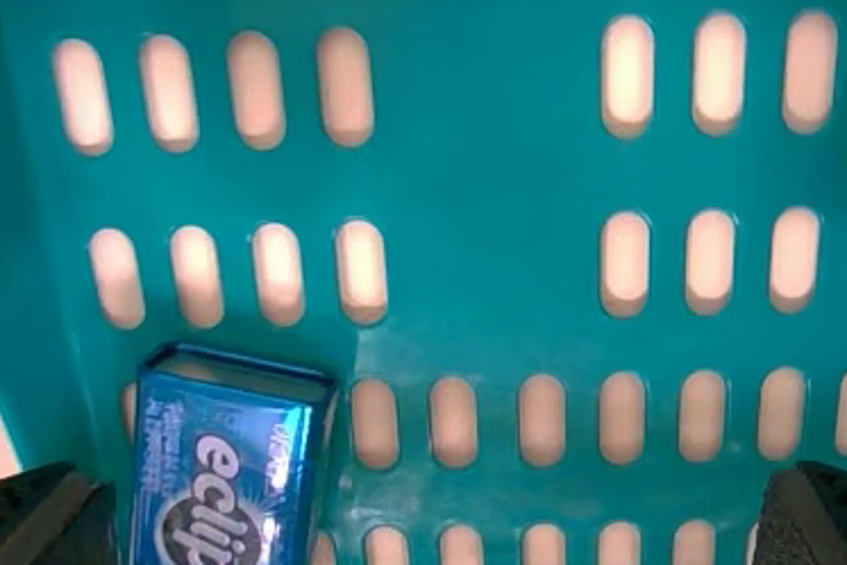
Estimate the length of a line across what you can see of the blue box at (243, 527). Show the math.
Real size ≈ 3.9 cm
Endpoints: (132, 510), (309, 537)
Size in pixels = √((309 − 132)² + (537 − 510)²) = 179 px
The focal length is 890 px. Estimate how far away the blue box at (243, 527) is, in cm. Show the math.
Distance = focal length × real size ÷ size in pixels = 890 × 3.9 ÷ 179 = 19.4 cm
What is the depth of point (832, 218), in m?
0.184
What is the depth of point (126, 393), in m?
0.201
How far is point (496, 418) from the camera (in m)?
0.203
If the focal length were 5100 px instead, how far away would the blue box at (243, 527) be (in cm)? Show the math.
Distance = focal length × real size ÷ size in pixels = 5100 × 3.9 ÷ 179 = 111.1 cm
